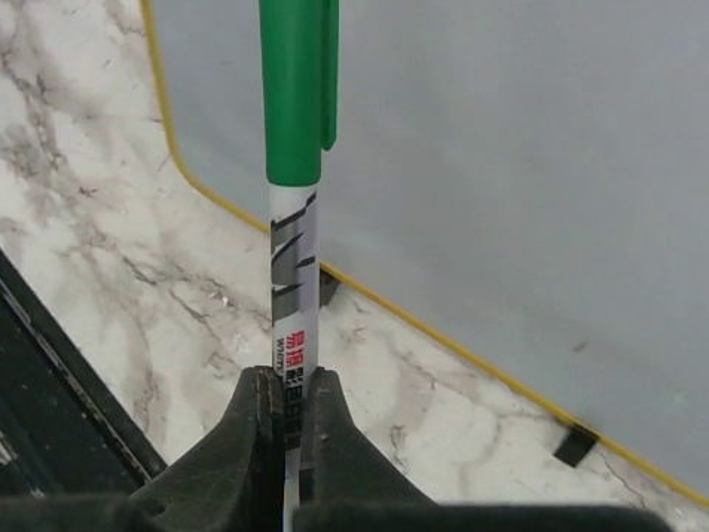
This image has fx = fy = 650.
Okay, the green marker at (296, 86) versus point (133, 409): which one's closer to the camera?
It looks like the green marker at (296, 86) is nearer.
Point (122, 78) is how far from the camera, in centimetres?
It's about 43.2 centimetres away.
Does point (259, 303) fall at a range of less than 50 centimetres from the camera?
Yes.
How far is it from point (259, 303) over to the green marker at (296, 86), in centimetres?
Best guess: 28.1 centimetres.
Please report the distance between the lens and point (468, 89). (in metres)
Roughly 0.226 metres from the viewpoint.
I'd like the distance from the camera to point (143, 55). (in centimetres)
I'd say 43.0 centimetres.
